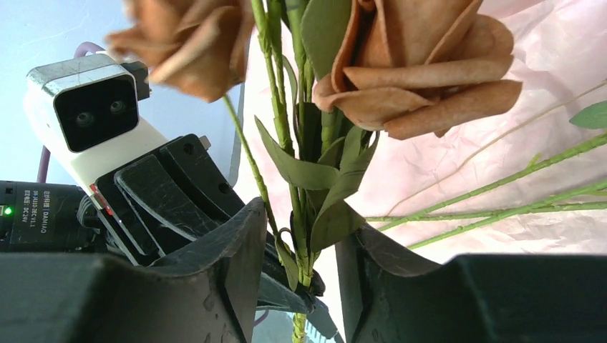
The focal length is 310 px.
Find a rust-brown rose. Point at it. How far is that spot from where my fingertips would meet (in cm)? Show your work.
Where the fingertips would meet: pixel (298, 207), depth ≈ 14.9 cm
Rust-brown rose: pixel (414, 82), depth ≈ 7.4 cm
Ahead = object depth - fingertip depth = 7.4 - 14.9 = -7.5 cm
Right of the fingertips ≈ 2.9 cm
Down from the fingertips ≈ -3.9 cm
Total distance = √(ahead² + right² + down²) = √((-7.5)² + 2.9² + (-3.9)²) = 8.9 cm
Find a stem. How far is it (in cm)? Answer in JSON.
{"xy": [590, 144], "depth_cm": 22.2}
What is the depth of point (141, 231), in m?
0.17
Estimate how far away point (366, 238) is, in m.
0.10
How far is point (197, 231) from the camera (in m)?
0.17
